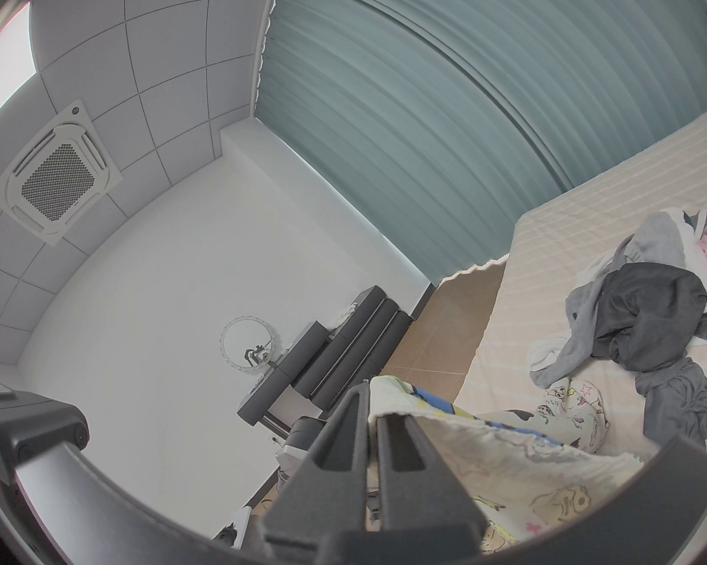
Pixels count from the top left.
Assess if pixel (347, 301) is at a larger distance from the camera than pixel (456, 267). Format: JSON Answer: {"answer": true}
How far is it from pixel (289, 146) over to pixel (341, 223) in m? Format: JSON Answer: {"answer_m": 1.08}
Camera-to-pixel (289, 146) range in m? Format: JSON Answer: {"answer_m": 2.12}
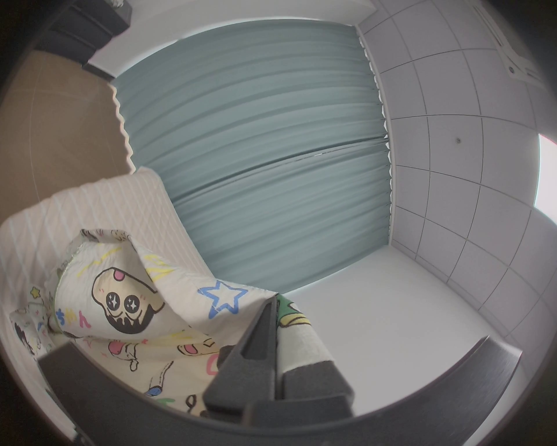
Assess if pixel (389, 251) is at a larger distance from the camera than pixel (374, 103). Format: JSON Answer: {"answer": true}
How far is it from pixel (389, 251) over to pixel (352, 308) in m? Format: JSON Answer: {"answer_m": 1.23}
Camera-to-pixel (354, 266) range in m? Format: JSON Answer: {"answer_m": 2.12}
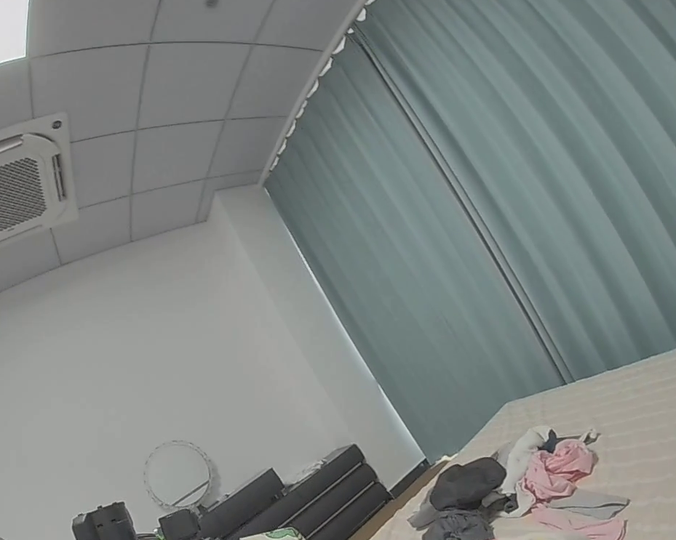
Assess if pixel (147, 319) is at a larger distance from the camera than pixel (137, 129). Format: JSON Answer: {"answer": true}
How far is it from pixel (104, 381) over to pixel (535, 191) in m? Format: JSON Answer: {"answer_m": 3.04}
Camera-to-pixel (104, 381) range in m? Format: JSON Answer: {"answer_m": 2.61}
